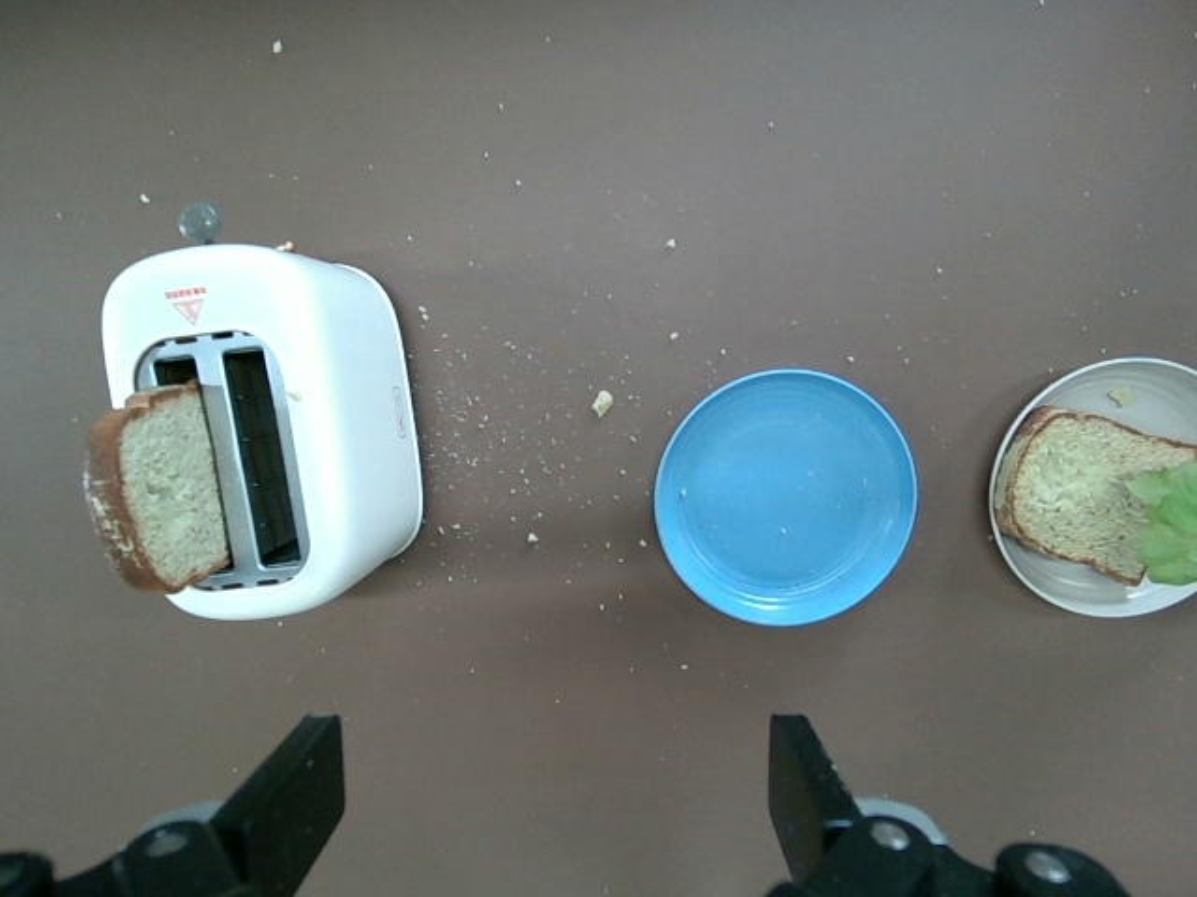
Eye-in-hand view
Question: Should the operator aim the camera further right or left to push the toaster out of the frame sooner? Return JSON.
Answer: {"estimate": "right"}

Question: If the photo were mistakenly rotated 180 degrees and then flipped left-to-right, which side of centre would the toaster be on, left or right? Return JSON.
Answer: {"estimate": "left"}

